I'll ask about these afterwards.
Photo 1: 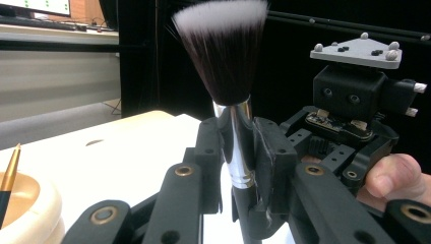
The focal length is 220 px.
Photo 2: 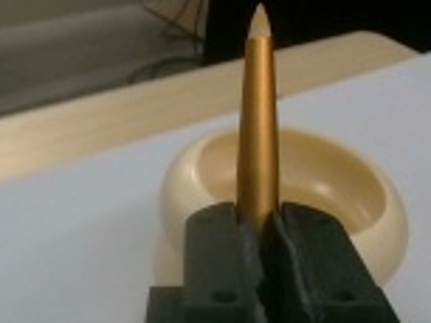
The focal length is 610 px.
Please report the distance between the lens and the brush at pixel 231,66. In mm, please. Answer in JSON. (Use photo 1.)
{"answer_mm": 76}
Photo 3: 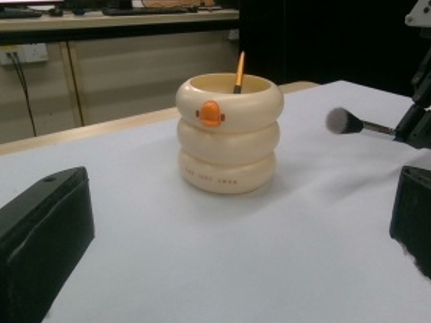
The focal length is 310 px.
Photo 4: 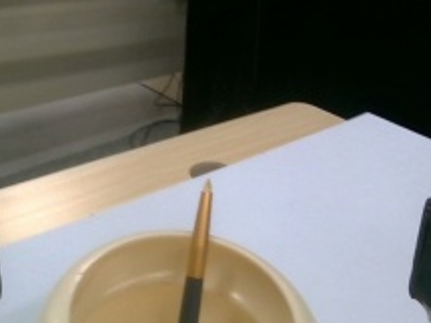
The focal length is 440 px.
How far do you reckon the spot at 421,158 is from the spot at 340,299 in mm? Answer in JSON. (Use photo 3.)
{"answer_mm": 261}
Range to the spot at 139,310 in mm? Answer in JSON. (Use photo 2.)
{"answer_mm": 304}
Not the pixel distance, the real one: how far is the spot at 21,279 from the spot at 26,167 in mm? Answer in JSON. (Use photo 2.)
{"answer_mm": 130}
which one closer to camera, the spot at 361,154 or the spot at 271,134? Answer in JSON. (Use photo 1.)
{"answer": "spot at 271,134"}
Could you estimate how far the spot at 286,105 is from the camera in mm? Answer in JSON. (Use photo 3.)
{"answer_mm": 545}
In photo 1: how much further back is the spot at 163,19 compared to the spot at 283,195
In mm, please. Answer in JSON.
{"answer_mm": 1235}
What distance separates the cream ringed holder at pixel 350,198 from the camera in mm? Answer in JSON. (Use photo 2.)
{"answer_mm": 274}
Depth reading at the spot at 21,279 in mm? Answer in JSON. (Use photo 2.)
{"answer_mm": 309}
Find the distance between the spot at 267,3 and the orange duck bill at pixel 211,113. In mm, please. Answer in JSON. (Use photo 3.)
{"answer_mm": 1347}
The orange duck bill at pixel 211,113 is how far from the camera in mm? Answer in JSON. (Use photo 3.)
{"answer_mm": 258}
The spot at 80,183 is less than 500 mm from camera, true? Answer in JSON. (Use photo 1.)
{"answer": true}
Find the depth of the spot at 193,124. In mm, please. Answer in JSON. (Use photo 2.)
{"answer_mm": 461}
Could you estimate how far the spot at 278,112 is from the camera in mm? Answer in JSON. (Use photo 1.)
{"answer_mm": 1125}
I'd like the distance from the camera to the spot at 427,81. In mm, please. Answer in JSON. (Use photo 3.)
{"answer_mm": 328}
